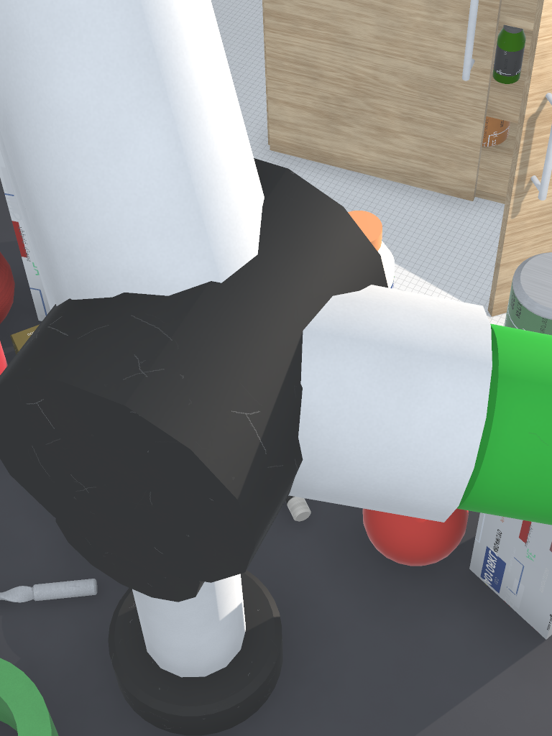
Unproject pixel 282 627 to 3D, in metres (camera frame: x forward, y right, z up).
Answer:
(0.751, 0.004, -0.155)

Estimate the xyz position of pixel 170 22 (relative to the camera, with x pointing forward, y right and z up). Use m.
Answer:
(0.283, -0.024, 0.077)

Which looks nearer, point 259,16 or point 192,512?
point 192,512

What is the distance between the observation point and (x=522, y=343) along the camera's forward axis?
0.318m

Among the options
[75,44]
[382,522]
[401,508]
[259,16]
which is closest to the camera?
[75,44]

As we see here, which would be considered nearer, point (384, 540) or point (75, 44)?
point (75, 44)

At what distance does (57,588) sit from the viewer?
0.760m

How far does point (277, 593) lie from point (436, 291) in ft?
4.095

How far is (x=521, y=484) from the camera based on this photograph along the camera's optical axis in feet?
1.026

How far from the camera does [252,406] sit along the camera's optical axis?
28.7cm

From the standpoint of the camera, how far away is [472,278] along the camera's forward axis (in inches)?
77.80

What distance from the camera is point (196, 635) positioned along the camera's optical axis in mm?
656

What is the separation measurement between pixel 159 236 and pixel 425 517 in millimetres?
101

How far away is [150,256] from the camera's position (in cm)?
28.9

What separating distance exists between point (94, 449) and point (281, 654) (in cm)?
45.3

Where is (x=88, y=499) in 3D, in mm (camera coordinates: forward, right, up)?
(315, -47, -33)

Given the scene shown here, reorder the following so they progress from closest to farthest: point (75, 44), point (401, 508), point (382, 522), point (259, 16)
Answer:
point (75, 44), point (401, 508), point (382, 522), point (259, 16)

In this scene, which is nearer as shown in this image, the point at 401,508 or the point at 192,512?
the point at 192,512

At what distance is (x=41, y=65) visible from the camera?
279mm

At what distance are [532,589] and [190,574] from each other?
439 mm

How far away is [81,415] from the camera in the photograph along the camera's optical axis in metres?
0.284

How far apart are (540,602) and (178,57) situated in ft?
1.681

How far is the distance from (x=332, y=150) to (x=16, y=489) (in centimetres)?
139.3
